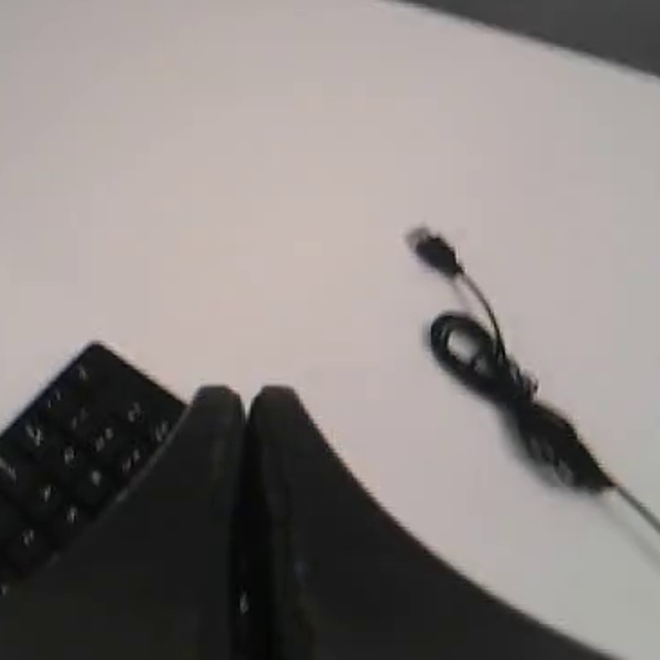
the keyboard at pixel (82, 442) left-right relation to gripper - left
the keyboard at pixel (82, 442) distance to camera - 44.3 centimetres
